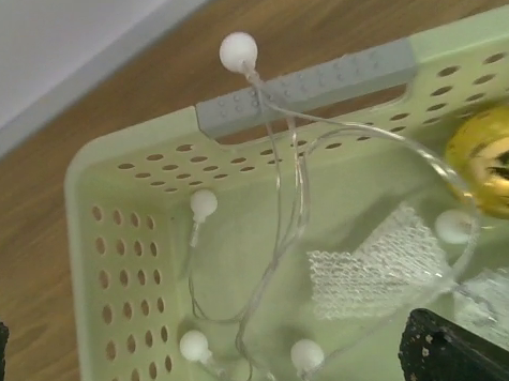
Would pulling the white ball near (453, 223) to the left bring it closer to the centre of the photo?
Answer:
yes
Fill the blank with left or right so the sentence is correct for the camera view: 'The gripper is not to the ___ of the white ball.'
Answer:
right
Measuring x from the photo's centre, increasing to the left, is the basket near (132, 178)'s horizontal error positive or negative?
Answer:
positive
